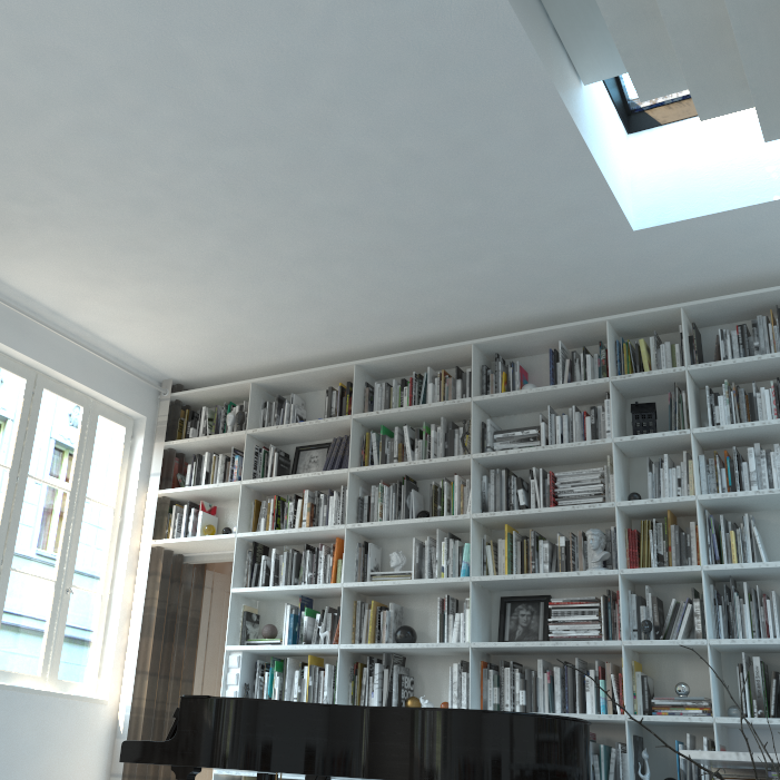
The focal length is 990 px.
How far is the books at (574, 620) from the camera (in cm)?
542.7
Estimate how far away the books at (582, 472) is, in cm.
571.6
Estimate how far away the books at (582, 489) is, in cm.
567.8
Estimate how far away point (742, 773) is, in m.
3.27
